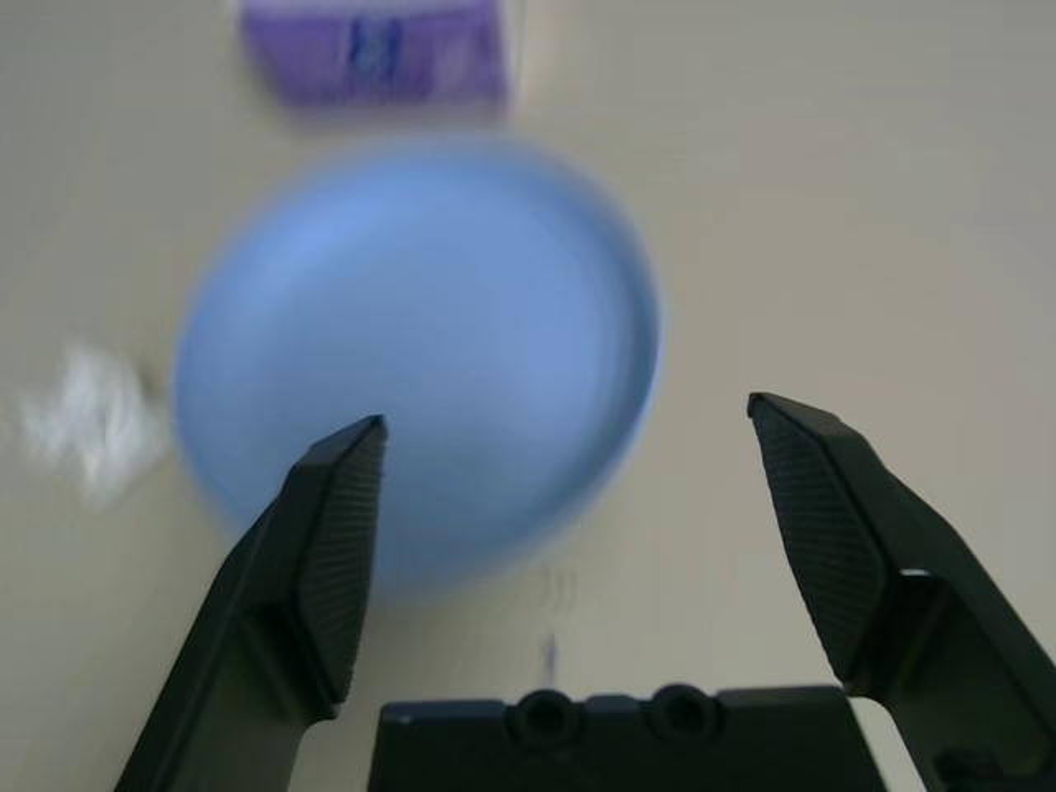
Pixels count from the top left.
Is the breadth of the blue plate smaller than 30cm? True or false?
true
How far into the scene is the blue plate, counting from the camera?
28.9cm
